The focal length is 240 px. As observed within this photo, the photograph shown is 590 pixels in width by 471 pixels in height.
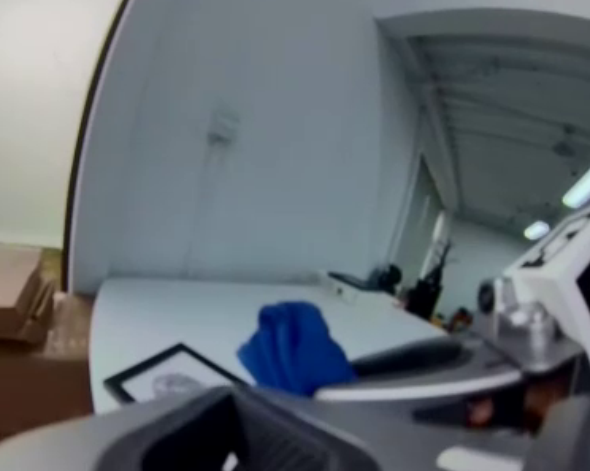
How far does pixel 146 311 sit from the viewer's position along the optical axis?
0.412 m

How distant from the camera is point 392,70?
1.458 m

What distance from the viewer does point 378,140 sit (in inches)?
55.57

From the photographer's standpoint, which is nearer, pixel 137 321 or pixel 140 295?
pixel 137 321

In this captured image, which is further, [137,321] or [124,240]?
[124,240]

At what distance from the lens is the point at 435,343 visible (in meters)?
0.145

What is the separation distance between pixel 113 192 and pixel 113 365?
1.404ft

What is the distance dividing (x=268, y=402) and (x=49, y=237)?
3.128ft

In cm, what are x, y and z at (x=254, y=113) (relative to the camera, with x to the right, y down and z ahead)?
(-11.7, -40.6, 75.7)

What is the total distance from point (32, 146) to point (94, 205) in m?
0.417

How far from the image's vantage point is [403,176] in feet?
6.356

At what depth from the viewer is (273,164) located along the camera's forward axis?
0.857 meters

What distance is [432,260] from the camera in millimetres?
4049

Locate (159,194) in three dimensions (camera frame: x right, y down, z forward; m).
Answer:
(-0.358, -0.122, 0.578)

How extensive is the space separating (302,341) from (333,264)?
1.171 m

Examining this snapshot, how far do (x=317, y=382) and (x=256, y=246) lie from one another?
75.8 cm

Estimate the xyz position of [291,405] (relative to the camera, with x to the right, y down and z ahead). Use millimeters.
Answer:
(2, 64, 79)

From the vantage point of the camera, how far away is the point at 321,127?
39.70 inches

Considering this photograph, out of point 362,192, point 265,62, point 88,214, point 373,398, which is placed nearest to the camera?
point 373,398

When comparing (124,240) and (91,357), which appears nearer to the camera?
(91,357)

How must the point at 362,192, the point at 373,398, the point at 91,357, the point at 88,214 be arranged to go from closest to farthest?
the point at 373,398, the point at 91,357, the point at 88,214, the point at 362,192

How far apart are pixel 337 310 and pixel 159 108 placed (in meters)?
0.811

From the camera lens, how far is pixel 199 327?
0.425 m
